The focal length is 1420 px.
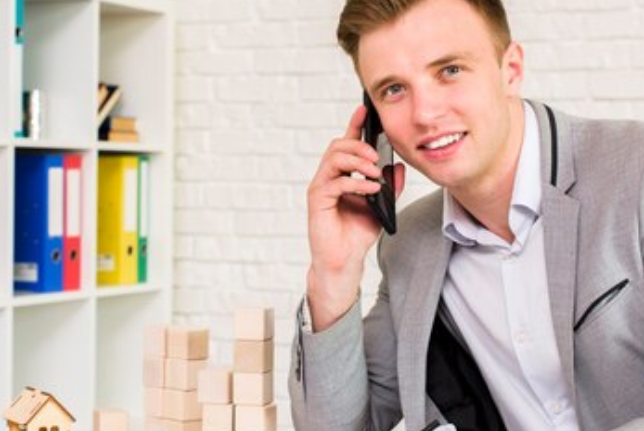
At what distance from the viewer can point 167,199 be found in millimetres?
3830

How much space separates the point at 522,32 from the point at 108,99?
1.08 meters

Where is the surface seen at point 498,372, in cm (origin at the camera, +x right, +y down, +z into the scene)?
(24, 21, 192)

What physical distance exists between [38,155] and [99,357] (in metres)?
0.69

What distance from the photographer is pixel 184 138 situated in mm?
3894

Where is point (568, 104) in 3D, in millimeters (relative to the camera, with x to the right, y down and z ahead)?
(591, -265, 3411)

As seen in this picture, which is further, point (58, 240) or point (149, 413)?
point (58, 240)

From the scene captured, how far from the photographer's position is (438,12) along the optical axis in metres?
1.84

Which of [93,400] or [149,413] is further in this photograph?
[93,400]

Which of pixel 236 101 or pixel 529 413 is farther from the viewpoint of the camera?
pixel 236 101

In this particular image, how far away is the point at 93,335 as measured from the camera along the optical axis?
359cm

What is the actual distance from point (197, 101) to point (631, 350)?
2.32 meters

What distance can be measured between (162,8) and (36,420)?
2.16 m

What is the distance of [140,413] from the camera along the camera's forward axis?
157 inches

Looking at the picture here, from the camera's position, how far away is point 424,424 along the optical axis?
1.87 metres

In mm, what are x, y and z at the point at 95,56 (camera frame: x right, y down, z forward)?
(-570, -399, 3566)

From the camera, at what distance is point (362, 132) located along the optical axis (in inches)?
78.6

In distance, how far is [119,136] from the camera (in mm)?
3720

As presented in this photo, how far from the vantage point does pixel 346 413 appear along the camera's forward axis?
6.28 ft

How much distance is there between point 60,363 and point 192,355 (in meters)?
1.76

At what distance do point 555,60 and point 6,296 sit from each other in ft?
4.63
